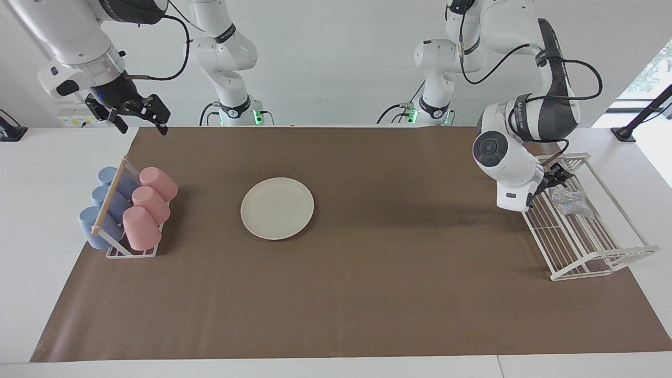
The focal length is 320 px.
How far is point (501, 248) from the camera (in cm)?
96.1
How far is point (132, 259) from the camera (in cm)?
91.7
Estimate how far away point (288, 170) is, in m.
1.122
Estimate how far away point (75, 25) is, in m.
0.484
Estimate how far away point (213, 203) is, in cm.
103.3
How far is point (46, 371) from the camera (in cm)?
75.6
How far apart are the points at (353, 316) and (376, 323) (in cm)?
6.3
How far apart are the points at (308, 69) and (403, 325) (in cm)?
139.5
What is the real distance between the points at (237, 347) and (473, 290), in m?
0.636
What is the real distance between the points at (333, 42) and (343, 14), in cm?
14.2
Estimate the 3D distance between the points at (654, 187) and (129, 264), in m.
1.722
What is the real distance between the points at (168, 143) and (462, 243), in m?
1.069
